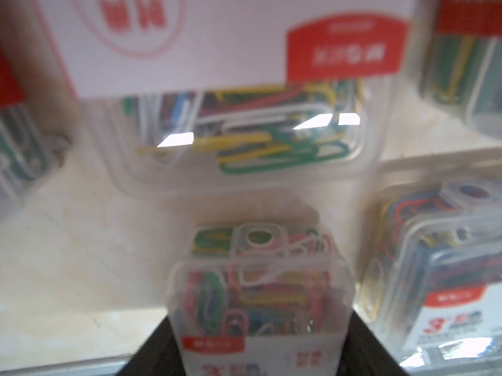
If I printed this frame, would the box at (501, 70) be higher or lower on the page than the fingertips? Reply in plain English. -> The box at (501, 70) is higher in the frame.
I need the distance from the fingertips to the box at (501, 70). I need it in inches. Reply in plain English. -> About 3.8 inches straight-line.
